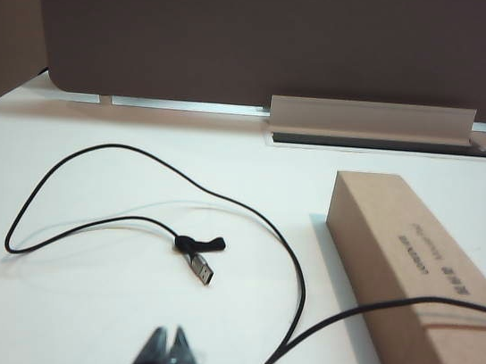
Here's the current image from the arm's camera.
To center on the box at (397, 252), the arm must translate right.
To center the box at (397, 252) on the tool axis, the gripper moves 149 mm to the right and 116 mm down.
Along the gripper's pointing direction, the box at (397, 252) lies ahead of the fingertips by 180 mm.
